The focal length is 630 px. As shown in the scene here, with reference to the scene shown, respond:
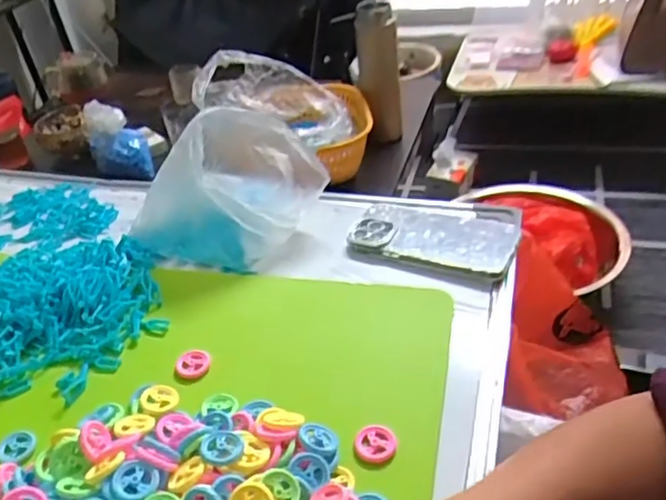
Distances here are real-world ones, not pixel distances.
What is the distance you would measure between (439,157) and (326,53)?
0.446 metres

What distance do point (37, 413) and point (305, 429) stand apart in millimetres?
231

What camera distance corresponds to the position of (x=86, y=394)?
1.722ft

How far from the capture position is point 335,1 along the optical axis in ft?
5.700

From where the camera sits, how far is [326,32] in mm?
1124

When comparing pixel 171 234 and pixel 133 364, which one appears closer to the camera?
pixel 133 364

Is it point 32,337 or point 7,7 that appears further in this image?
point 7,7

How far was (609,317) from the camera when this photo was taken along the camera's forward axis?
1218 millimetres

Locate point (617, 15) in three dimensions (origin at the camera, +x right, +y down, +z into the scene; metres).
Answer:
(0.677, -0.559, 1.557)

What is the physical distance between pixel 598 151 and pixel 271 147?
3.653 ft

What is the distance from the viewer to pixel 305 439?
0.448 metres

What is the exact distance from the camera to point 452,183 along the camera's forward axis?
1545mm

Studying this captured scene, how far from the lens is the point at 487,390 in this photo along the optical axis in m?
0.505

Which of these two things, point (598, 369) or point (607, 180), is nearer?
point (598, 369)

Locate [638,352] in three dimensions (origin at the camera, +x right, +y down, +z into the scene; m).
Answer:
(0.510, 0.173, 1.091)

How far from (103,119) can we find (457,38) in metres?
1.108

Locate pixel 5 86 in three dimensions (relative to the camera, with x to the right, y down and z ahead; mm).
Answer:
(-780, -390, 1474)

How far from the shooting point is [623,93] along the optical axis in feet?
4.836

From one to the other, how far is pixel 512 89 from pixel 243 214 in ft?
3.552

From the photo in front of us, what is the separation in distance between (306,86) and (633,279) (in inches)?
29.24

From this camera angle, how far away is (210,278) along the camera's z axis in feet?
2.050

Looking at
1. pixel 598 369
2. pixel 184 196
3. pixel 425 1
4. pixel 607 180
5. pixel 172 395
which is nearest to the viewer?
pixel 172 395

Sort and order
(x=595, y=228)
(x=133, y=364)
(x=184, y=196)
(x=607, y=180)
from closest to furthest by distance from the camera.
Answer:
(x=133, y=364)
(x=184, y=196)
(x=595, y=228)
(x=607, y=180)
